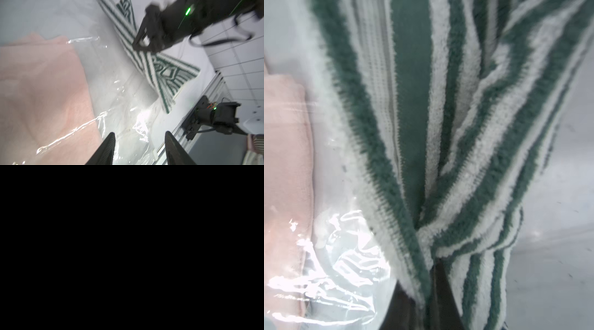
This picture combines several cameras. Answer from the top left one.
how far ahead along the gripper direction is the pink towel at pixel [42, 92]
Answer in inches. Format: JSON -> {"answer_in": 4.3}
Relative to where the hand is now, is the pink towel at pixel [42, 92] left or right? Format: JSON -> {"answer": "left"}
